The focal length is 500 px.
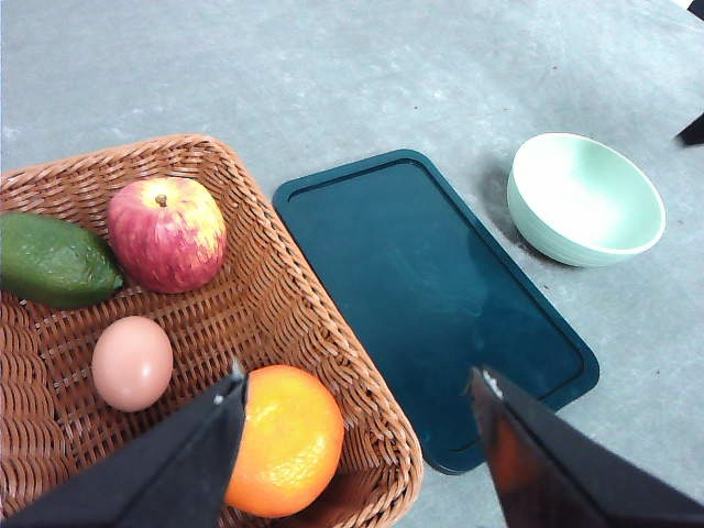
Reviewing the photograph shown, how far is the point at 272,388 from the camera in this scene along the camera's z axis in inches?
10.64

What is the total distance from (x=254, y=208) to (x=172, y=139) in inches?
3.33

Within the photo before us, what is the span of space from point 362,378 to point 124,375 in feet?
0.437

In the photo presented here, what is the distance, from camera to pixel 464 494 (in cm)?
32.6

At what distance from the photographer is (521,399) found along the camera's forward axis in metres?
0.108

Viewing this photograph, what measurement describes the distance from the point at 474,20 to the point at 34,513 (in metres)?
0.741

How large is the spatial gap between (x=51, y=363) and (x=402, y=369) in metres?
0.229

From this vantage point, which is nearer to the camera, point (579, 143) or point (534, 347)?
point (534, 347)

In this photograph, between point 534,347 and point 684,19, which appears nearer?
point 534,347

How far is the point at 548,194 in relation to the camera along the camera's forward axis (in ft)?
1.672

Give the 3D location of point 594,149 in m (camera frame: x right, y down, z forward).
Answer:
(0.223, -0.112, 0.492)

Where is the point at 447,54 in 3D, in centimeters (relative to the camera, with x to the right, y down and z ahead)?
(10.0, -25.9, 62.2)

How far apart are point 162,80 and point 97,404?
331mm

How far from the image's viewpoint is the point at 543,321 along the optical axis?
0.412 m

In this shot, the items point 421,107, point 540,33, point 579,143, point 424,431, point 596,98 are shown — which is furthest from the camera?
point 540,33

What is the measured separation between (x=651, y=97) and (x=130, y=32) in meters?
0.633

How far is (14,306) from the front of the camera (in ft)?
1.057

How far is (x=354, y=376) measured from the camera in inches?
11.63

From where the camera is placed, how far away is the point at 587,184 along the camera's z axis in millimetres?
515

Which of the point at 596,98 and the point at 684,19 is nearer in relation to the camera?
the point at 596,98

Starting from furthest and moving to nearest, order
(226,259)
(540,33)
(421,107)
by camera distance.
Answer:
(540,33) > (421,107) > (226,259)

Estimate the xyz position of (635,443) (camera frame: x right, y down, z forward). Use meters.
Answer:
(0.197, 0.133, 0.369)

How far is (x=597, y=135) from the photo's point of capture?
1.913 feet
